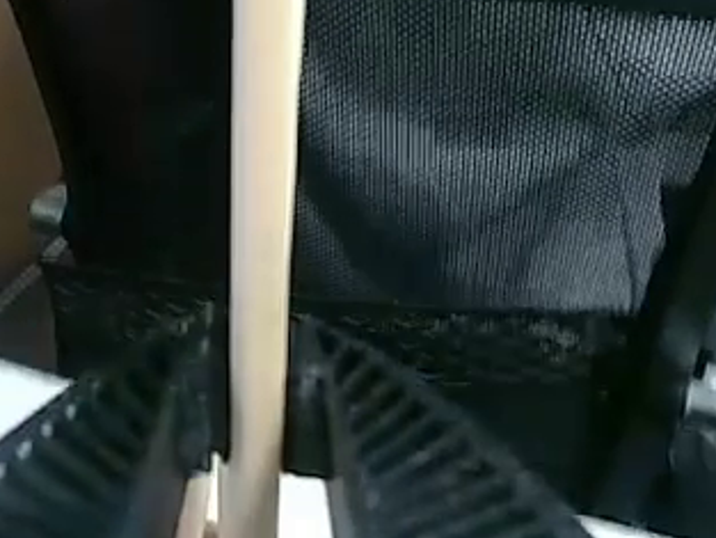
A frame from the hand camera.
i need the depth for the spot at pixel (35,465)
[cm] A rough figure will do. Roughly 10 cm.
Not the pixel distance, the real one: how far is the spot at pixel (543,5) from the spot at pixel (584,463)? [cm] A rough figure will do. Roughly 32 cm.
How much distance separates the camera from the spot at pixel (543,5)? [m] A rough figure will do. Roughly 0.48 m.
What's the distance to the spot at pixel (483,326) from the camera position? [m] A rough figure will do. Roughly 0.63 m.
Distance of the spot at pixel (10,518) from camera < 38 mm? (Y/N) N.
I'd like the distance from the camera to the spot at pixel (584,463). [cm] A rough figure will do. Roughly 69 cm.
